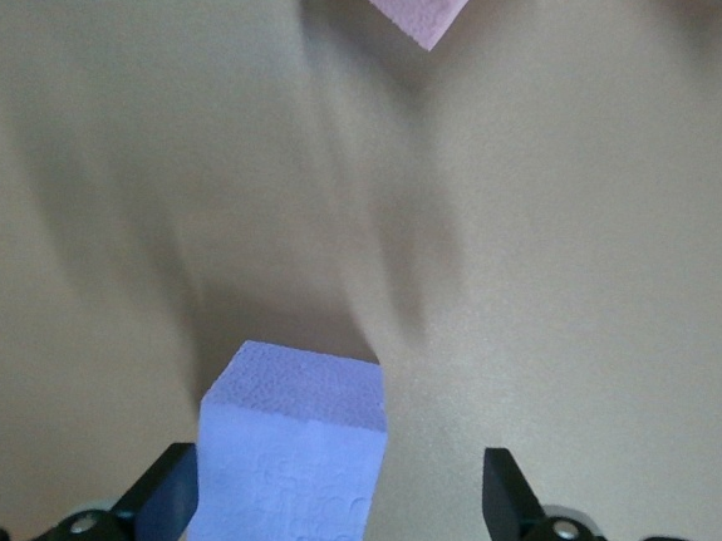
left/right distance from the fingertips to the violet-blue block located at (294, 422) 14 millimeters left.
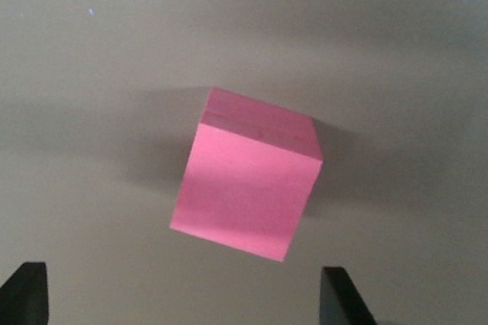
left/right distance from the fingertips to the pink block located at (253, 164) 29 millimeters right.
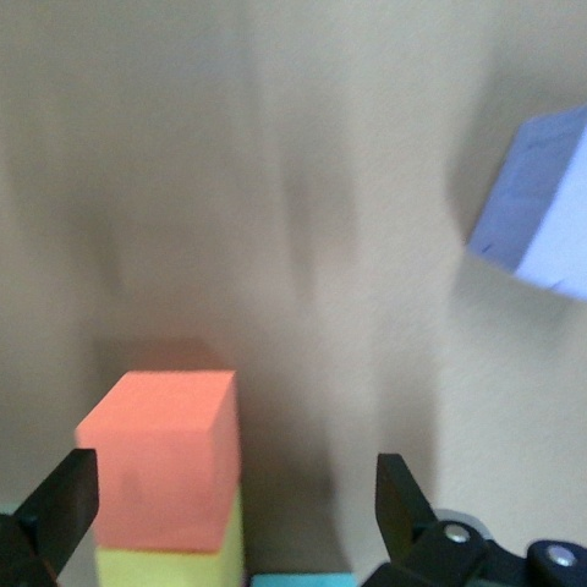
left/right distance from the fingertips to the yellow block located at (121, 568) 55 millimeters left.
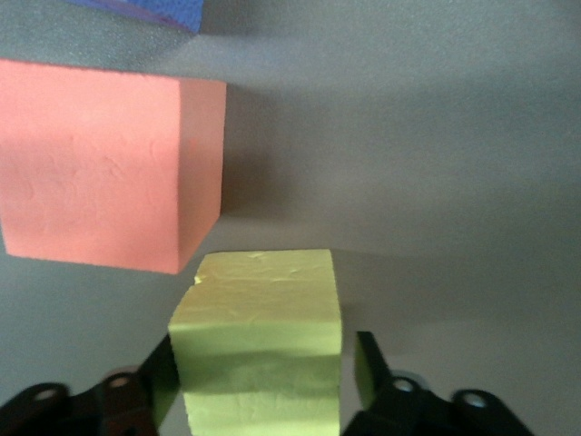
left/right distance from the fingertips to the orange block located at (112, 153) 42 millimeters left.
